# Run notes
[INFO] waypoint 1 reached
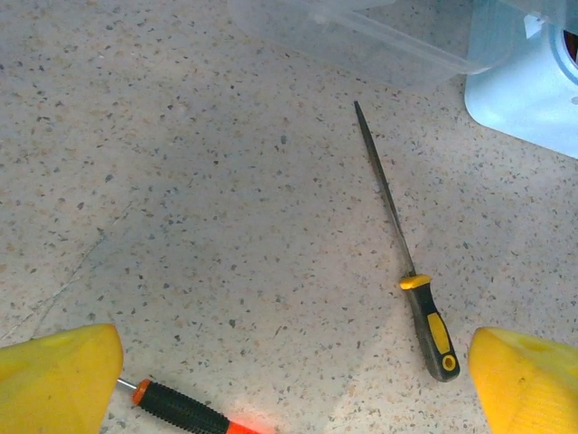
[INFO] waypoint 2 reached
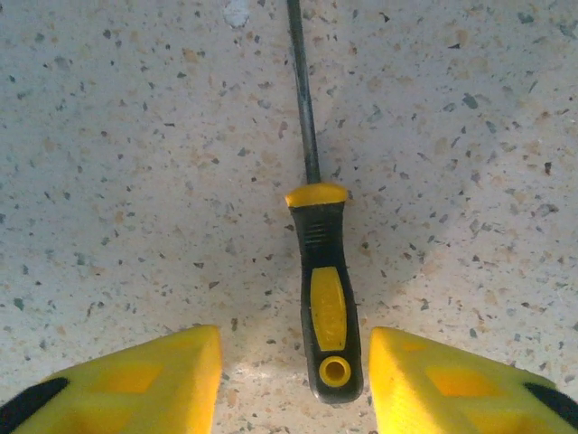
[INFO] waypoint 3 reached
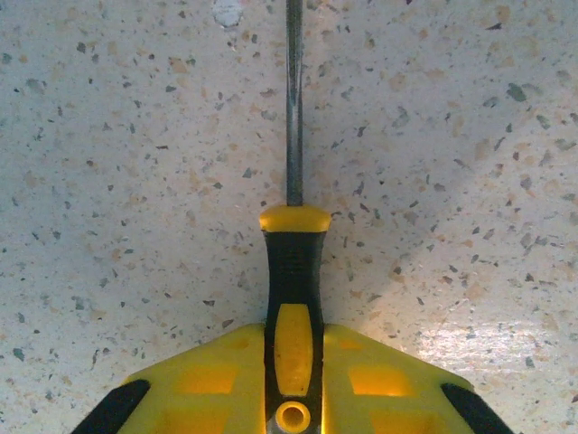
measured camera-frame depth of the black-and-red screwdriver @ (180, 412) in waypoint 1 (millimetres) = 160
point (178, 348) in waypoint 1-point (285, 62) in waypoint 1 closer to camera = point (178, 348) in waypoint 1
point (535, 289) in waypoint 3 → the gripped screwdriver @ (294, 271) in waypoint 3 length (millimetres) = 62
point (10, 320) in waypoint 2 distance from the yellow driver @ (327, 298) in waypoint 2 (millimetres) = 107
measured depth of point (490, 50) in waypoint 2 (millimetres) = 98
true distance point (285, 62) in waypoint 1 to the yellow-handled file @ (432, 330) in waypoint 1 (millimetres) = 177
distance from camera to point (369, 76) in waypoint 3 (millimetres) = 85
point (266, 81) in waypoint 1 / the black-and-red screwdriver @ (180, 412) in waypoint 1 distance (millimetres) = 179
